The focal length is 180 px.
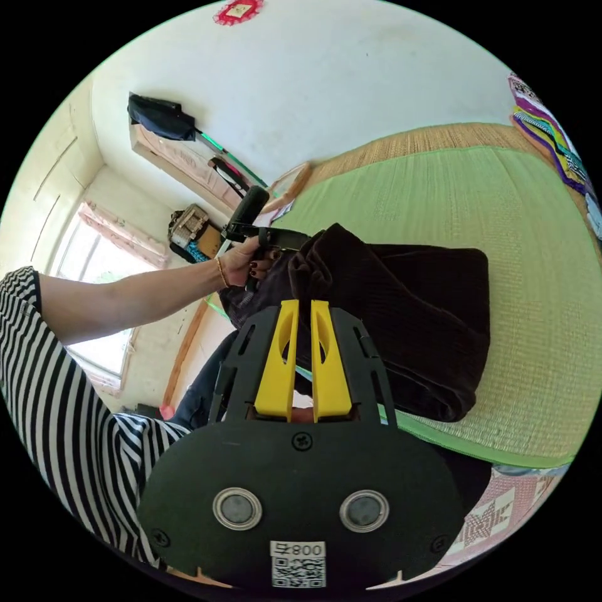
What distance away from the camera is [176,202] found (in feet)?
7.411

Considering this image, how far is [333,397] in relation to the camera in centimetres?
6.4

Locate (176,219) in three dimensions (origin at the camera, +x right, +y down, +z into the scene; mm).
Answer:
(-2091, -1467, 2266)

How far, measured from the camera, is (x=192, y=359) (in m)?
2.889

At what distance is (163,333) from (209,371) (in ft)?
11.741

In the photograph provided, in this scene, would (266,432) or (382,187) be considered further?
(382,187)

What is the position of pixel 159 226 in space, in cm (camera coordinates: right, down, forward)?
(-271.3, -154.6, 247.2)

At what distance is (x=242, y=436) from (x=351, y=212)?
670 mm

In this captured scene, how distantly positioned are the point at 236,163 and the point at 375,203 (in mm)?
1482

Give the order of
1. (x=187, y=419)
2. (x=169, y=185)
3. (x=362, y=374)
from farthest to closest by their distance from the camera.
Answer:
(x=169, y=185) → (x=187, y=419) → (x=362, y=374)

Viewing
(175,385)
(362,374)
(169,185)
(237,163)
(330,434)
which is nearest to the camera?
(330,434)

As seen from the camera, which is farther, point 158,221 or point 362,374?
point 158,221

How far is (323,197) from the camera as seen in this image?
2.431ft

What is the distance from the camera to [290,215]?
0.893 m

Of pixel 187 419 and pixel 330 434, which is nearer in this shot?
pixel 330 434

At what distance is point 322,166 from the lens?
94.9 cm

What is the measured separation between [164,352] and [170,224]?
8.312ft

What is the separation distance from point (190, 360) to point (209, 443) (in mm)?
3753

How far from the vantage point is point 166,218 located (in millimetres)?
2515

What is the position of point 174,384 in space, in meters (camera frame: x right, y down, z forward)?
(-2.814, 1.682, 3.035)

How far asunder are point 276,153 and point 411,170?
1.094 metres

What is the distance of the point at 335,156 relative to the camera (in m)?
0.912

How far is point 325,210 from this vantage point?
0.677m
